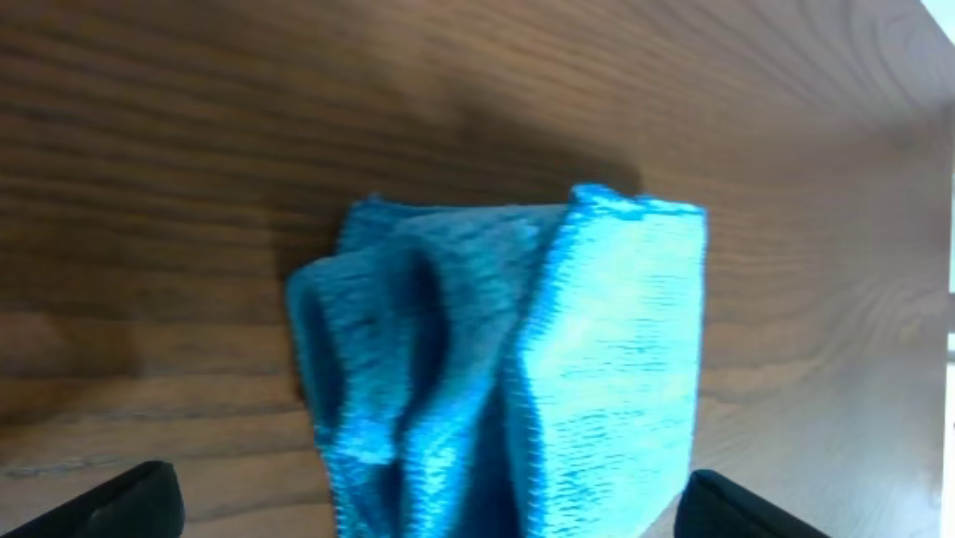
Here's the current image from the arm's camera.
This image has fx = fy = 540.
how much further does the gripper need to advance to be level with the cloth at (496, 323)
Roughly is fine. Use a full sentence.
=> In the pointing direction, the distance still to close between the jaws and the cloth at (496, 323) is 3 cm.
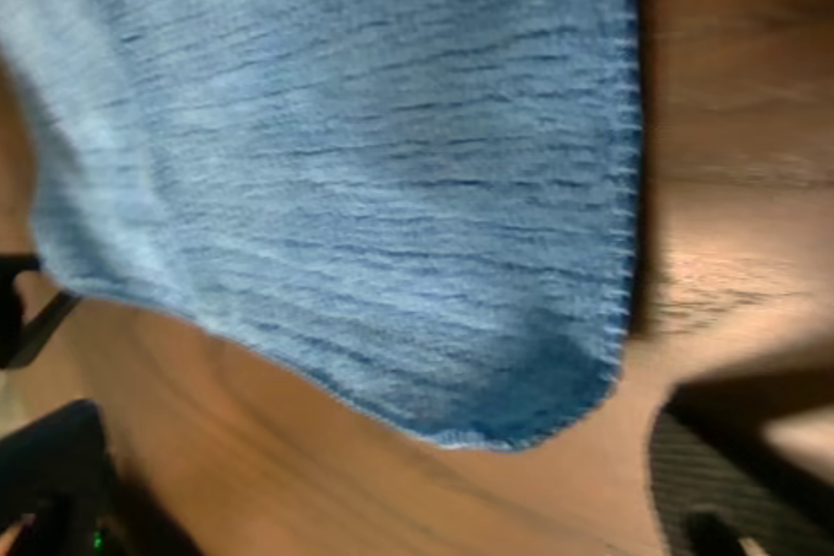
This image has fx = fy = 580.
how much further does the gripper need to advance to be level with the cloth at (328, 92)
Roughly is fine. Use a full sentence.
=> In the pointing direction, the distance still to close between the jaws and the cloth at (328, 92) is 5 cm.
